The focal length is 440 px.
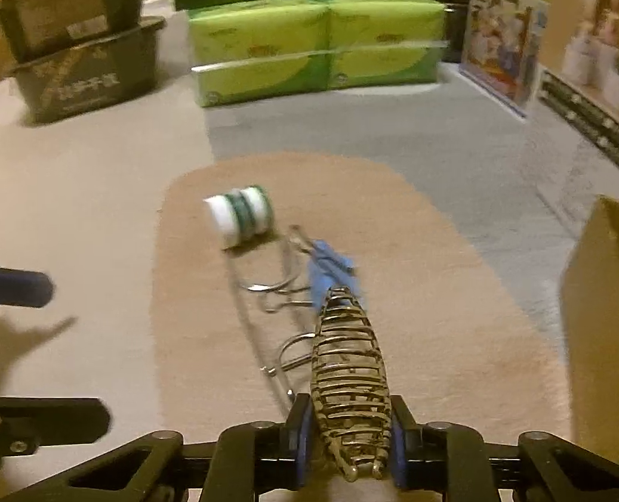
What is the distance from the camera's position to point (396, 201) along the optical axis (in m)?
0.294

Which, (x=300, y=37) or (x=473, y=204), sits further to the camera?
(x=300, y=37)

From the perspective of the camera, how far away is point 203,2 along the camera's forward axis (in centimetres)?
40.8

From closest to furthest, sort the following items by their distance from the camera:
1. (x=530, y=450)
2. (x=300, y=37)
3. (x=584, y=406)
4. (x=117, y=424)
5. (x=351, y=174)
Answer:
(x=530, y=450), (x=584, y=406), (x=117, y=424), (x=351, y=174), (x=300, y=37)

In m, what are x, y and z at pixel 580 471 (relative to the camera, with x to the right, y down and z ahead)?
(0.051, 0.041, 0.066)

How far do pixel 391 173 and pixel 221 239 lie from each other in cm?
13.8

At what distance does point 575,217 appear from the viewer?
0.258 metres

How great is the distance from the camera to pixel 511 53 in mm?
396

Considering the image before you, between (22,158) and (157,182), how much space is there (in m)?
0.202

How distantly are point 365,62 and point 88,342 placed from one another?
368 mm

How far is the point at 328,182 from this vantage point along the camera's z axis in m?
0.313

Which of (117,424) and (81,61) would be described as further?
(81,61)

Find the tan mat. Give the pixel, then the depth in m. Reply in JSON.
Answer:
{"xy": [469, 304], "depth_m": 0.224}

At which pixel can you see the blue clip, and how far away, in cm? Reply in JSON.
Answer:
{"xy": [332, 268], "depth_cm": 22.8}

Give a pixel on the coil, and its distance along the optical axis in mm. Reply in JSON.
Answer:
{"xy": [346, 363], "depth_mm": 128}

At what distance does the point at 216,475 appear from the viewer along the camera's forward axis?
71mm

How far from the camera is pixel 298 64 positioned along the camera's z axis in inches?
16.33

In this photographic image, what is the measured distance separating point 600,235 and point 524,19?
29.8 centimetres

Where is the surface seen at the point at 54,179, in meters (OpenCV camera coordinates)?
(-0.226, -0.069, 0.347)

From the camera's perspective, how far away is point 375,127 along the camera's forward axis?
1.235 feet
